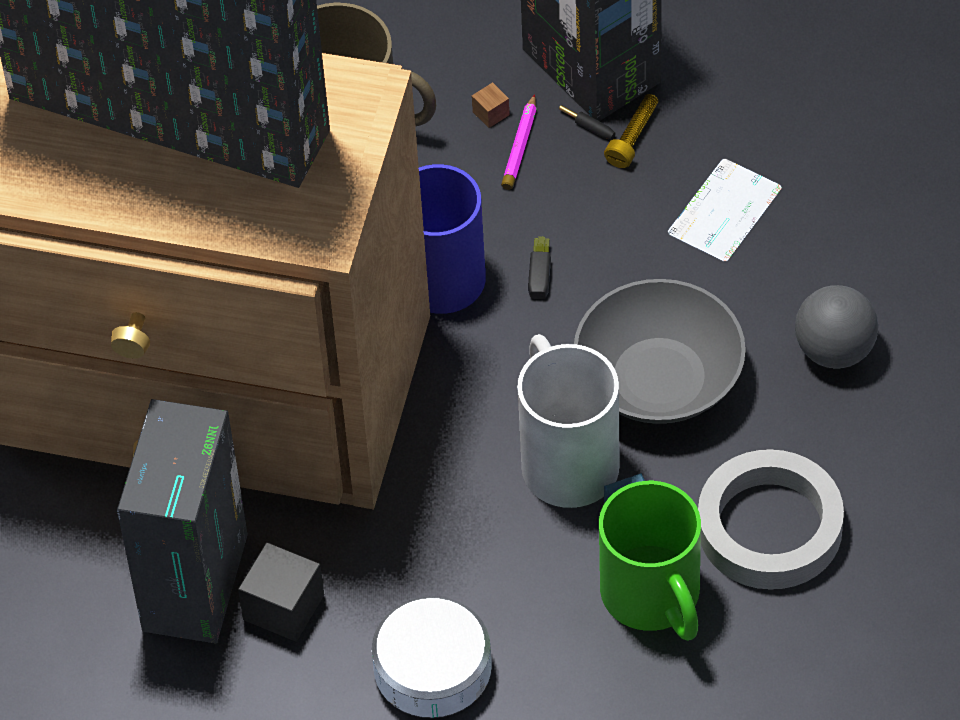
[request] Camera distance of the box at pixel (183, 520)? Give it in meters. Leave out the unit.
[reply] 2.7
[request] Tell me how far into the scene the surface at (673, 682) sits, measured from the camera. Give it in meters. Leave out the unit.
[reply] 2.8
[request] The plug at pixel (539, 269) to the box at pixel (183, 520), how far? Give it in meters. Leave out the unit.
[reply] 0.4
[request] Quick one: depth of the cube at pixel (281, 591)? Give it in meters. Leave out the unit.
[reply] 2.8
[request] What distance is the plug at pixel (539, 269) from the camera at? Give it in meters. Leave out the unit.
[reply] 3.0
